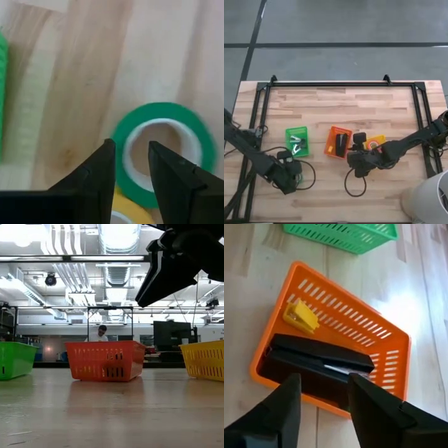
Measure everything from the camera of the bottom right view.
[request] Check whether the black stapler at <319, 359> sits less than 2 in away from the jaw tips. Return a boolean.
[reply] false
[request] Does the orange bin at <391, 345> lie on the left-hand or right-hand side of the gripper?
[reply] right
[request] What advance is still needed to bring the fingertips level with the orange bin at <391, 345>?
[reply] approx. 14.4 cm
